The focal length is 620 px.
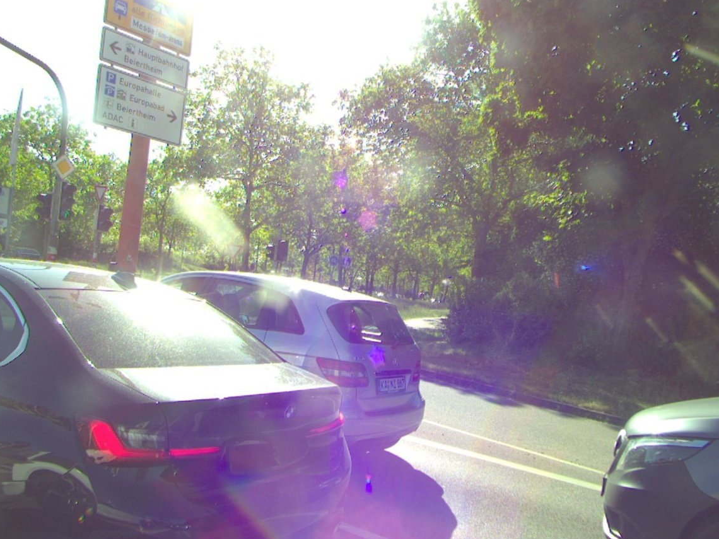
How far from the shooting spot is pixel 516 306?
52.5 ft

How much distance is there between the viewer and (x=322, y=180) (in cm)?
3561

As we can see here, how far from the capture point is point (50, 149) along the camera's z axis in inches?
1521

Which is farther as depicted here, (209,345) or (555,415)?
(555,415)

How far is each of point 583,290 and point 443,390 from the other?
23.1ft

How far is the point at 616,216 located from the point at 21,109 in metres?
33.9

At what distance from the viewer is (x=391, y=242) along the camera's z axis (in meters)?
30.4

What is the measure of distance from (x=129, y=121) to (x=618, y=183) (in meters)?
9.79

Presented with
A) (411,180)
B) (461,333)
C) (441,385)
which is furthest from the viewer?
(411,180)

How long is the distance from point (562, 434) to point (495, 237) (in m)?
27.5

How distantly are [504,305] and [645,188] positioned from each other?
19.1 ft

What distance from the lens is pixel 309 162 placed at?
33.3m

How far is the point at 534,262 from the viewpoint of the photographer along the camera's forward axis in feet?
77.5

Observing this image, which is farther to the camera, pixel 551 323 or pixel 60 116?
pixel 60 116

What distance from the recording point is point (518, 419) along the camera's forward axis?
379 inches

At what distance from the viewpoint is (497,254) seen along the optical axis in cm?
3213

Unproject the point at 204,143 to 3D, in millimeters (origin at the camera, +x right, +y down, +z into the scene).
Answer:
(-8540, -6685, 34536)

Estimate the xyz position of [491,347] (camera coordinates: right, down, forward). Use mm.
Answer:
(3504, 1991, 16561)

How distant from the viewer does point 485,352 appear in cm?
1630

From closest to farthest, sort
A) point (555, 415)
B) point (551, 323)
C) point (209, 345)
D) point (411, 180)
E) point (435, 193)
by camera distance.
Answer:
point (209, 345), point (555, 415), point (551, 323), point (435, 193), point (411, 180)

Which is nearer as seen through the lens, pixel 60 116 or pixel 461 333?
pixel 461 333

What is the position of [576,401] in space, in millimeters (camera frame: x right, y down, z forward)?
(4005, 2351, 11478)

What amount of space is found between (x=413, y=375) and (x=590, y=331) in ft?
35.0
